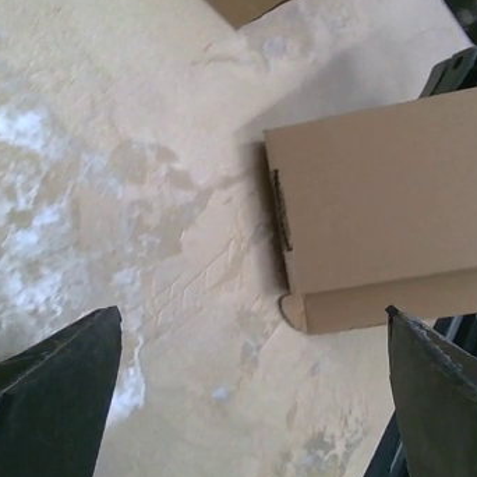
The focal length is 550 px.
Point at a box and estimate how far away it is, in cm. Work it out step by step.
Position in the image: (423, 207)
Edges: (399, 105), (439, 316)
Size in the image = √((439 - 399)² + (316 - 105)²) = 215 px
True size ≈ 10.4 cm
Depth = focal length · true size / size in the image = 550 · 10.4 / 215 = 26.6 cm
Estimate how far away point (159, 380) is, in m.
0.212
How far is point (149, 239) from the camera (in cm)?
22.1
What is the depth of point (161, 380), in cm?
21.3
